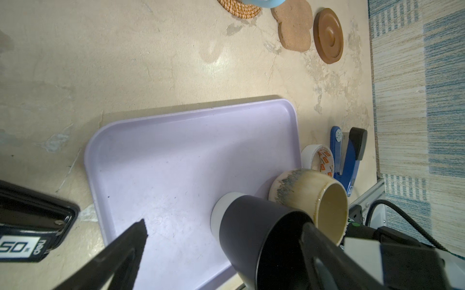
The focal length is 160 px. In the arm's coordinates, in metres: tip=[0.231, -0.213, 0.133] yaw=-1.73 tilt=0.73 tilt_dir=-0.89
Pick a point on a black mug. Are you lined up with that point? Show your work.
Black mug: at (251, 226)
Going straight down, the gripper lands at: (171, 190)
Offset right in the picture ≈ 0.060 m
Offset up in the picture ≈ -0.026 m
Picture right, in the arm's axes = (cos(yaw), sin(yaw)) = (cos(-1.73), sin(-1.73)) = (-0.159, -0.987)
Picture up, in the arm's axes = (-sin(yaw), cos(yaw)) = (0.987, -0.159)
Move = offset right * picture right + offset up * picture up = 0.060 * (-0.159, -0.987) + (-0.026) * (0.987, -0.159) = (-0.035, -0.055) m
Goal = tip + move = (0.231, -0.213) + (-0.035, -0.055) = (0.196, -0.268) m
Distance to move = sqrt((-0.035)^2 + (-0.055)^2) = 0.065 m
Lined up (within 0.02 m)? 0.065 >= 0.02, so no
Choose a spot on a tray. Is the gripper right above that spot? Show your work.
Tray: at (176, 150)
Going straight down, the gripper lands at: (171, 190)
Offset right in the picture ≈ 0.005 m
Offset up in the picture ≈ 0.044 m
Picture right, in the arm's axes = (cos(yaw), sin(yaw)) = (cos(-1.73), sin(-1.73)) = (-0.159, -0.987)
Picture up, in the arm's axes = (-sin(yaw), cos(yaw)) = (0.987, -0.159)
Move = offset right * picture right + offset up * picture up = 0.005 * (-0.159, -0.987) + 0.044 * (0.987, -0.159) = (0.043, -0.012) m
Goal = tip + move = (0.231, -0.213) + (0.043, -0.012) = (0.274, -0.225) m
Distance to move = sqrt(0.043^2 + (-0.012)^2) = 0.045 m
Lined up (within 0.02 m)? 0.045 >= 0.02, so no
